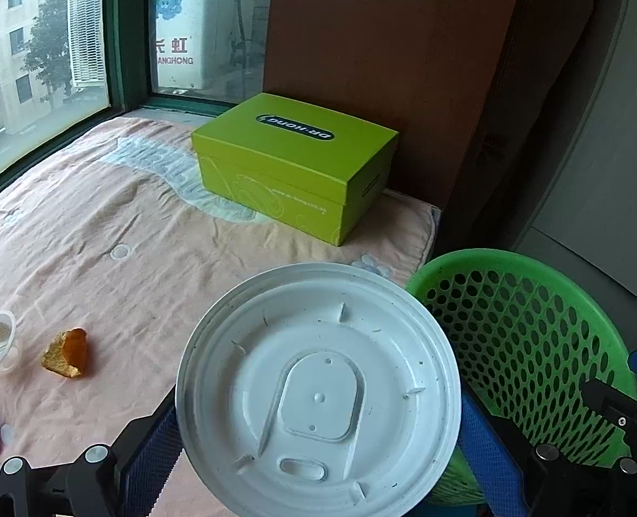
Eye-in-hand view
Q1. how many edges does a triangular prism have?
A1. A triangular prism has nine edges.

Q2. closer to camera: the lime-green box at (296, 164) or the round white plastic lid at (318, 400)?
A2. The round white plastic lid, by the look of it.

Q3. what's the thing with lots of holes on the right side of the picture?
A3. A green plastic basket

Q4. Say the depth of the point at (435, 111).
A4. About 36.8 cm.

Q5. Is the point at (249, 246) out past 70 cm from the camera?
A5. No.

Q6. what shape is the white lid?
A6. Round, like a disc

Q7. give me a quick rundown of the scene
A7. A round white lid is up close between the gripper's fingers, above a pale pink cloth by a window. A lime-green box sits on the cloth near the window, with a piece of orange peel off to the left. A green perforated plastic basket is on the right.

